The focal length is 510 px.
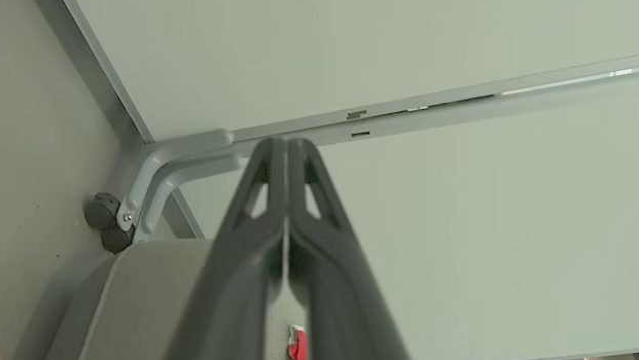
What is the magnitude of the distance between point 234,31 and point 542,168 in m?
0.662

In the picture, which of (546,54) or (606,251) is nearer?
(546,54)

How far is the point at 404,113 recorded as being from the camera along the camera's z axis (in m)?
0.948

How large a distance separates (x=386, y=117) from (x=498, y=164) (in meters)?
0.256

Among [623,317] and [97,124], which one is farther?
[623,317]

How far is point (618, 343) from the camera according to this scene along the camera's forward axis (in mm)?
1510

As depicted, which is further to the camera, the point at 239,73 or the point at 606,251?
the point at 606,251

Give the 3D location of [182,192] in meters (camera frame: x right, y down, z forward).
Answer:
(-0.290, 0.026, 1.073)

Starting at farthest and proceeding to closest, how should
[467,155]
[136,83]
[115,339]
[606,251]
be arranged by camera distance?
[606,251]
[467,155]
[136,83]
[115,339]

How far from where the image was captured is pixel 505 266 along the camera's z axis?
4.158ft

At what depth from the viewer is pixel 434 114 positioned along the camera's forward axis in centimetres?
94.8

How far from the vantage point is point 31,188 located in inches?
28.70

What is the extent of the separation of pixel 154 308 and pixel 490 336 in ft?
3.599

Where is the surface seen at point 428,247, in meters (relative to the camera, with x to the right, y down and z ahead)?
(0.248, 0.150, 1.210)

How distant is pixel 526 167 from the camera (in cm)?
104.3

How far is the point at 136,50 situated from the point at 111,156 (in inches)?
9.21

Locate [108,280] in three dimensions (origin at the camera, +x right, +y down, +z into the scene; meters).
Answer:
(-0.298, 0.142, 0.713)

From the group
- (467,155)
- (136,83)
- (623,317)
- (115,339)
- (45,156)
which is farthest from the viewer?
(623,317)

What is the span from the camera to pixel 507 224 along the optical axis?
3.810 feet

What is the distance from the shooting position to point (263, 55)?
850 millimetres

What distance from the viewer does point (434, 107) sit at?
0.942 metres

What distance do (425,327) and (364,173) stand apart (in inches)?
23.88

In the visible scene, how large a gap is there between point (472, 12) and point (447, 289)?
748 millimetres
